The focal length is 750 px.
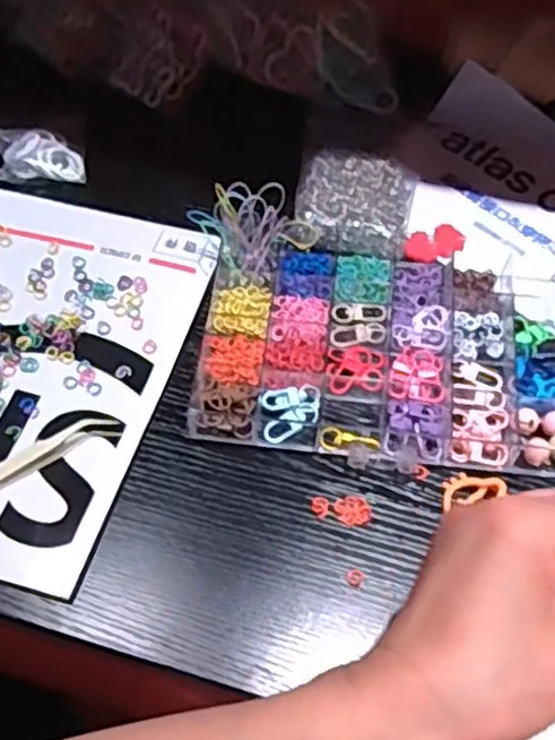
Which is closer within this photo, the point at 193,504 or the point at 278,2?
the point at 193,504

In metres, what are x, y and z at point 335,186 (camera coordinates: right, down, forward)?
(0.035, -0.112, 0.489)

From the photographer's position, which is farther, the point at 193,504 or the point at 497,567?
the point at 193,504

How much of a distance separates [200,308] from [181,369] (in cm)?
4.0

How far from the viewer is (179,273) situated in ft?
1.516

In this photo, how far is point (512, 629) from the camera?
0.796 ft

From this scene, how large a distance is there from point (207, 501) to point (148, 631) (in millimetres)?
72

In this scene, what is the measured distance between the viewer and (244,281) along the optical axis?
0.459 metres

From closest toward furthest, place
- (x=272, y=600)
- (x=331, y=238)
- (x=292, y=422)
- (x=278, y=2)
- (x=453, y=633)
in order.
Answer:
(x=453, y=633) < (x=272, y=600) < (x=292, y=422) < (x=331, y=238) < (x=278, y=2)

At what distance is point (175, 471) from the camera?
39.2 cm

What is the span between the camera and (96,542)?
36.5 cm

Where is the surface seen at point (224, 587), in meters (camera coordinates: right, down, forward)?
(-0.026, 0.107, 0.359)

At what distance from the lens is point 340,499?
384 mm

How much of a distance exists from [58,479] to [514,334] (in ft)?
0.876

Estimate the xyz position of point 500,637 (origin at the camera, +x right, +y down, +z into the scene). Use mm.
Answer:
(74, 89, 242)

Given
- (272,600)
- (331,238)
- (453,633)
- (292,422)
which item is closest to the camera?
(453,633)

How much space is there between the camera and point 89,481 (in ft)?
1.253

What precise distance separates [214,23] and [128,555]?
0.368 meters

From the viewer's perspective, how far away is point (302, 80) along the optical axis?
1.785 feet

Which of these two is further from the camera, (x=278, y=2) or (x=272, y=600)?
(x=278, y=2)

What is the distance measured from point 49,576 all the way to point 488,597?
212 millimetres

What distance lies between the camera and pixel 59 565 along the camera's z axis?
35.7cm

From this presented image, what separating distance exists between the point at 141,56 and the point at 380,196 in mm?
196
